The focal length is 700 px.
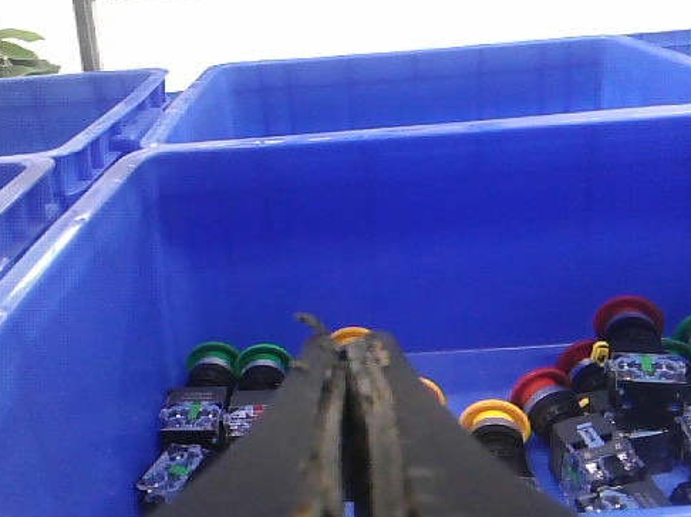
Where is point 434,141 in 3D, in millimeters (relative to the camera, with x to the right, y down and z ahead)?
(54, -71, 417)

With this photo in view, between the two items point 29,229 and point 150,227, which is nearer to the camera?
point 29,229

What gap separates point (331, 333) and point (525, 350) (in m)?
0.13

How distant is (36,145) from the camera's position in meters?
0.72

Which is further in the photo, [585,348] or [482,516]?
[585,348]

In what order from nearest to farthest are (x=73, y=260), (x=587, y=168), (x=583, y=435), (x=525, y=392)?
(x=73, y=260) → (x=583, y=435) → (x=525, y=392) → (x=587, y=168)

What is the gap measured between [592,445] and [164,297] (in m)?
0.26

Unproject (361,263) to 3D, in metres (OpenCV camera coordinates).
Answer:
(0.011, 0.003, 0.451)

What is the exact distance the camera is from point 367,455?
0.333ft

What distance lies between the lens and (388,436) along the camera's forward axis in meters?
0.09

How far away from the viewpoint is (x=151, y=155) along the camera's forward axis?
416 millimetres

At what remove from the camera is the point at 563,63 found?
724 millimetres

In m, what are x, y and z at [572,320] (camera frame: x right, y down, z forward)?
(0.153, 0.041, 0.474)

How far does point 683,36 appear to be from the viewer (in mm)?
1458

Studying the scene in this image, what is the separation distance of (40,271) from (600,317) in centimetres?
30.9

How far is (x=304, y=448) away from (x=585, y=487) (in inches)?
11.95

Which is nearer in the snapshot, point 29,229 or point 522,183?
point 29,229

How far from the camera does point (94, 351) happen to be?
320 millimetres

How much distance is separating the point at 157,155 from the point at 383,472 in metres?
0.37

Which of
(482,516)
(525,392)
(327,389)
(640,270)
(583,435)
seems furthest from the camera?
(640,270)

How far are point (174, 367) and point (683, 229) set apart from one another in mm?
332

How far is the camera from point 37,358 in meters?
0.27

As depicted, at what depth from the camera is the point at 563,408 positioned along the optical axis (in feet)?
1.26
